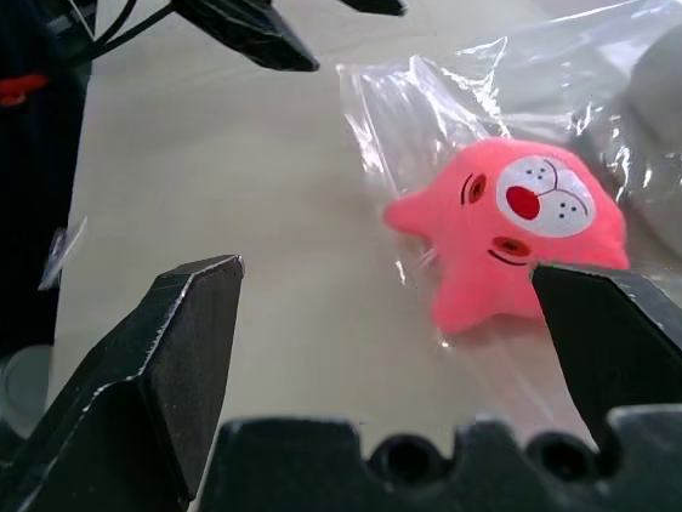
Checking pixel (x=126, y=334) against the toy near (x=517, y=231), the one with less depth is pixel (x=126, y=334).
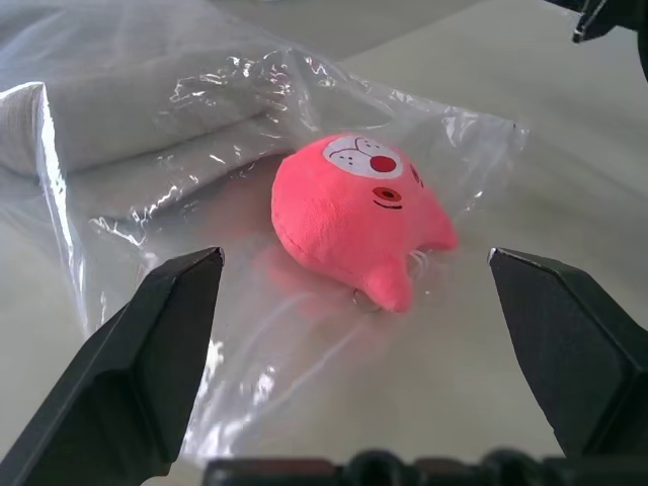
Checking the toy near (x=355, y=219) against pixel (x=600, y=299), the one with less depth is pixel (x=600, y=299).
